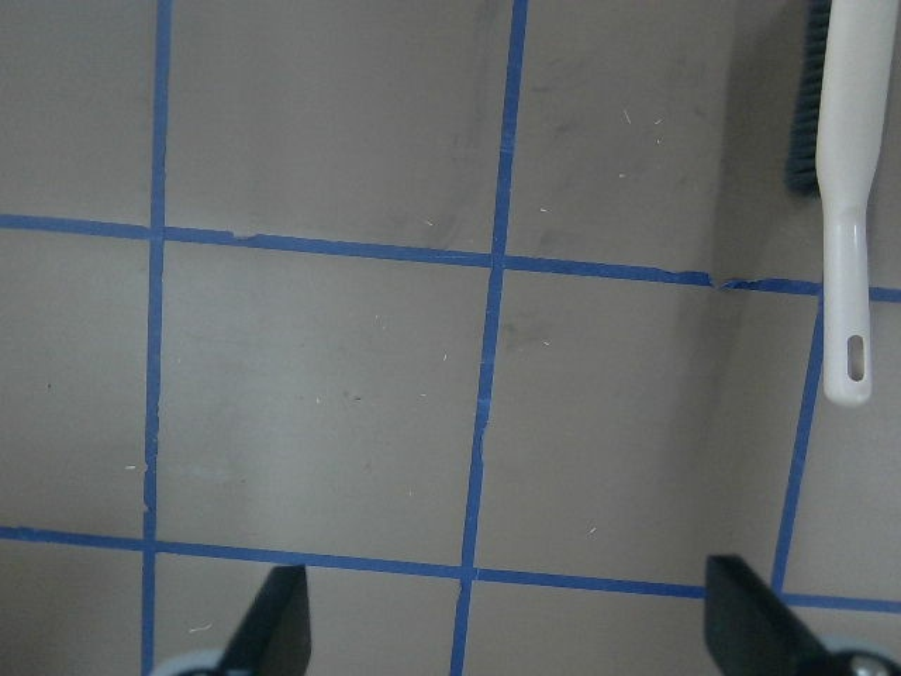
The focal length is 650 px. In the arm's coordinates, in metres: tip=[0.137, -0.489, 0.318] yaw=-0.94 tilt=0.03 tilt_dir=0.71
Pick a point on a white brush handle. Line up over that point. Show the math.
White brush handle: pixel (862, 24)
Where the gripper would land: (474, 385)
Offset right in the picture ≈ 0.235 m
Offset up in the picture ≈ 0.222 m
Picture right, in the arm's axes = (cos(yaw), sin(yaw)) = (cos(-0.94), sin(-0.94)) = (0.590, -0.808)
Picture up, in the arm's axes = (-sin(yaw), cos(yaw)) = (0.808, 0.590)
Move = offset right × picture right + offset up × picture up = 0.235 × (0.590, -0.808) + 0.222 × (0.808, 0.590) = (0.318, -0.059) m
Goal = tip + move = (0.137, -0.489) + (0.318, -0.059) = (0.455, -0.548) m
Length of the move = √(0.318² + (-0.059)²) = 0.323 m
Lined up before moving (within 0.02 m)? 0.323 ≥ 0.02, so no
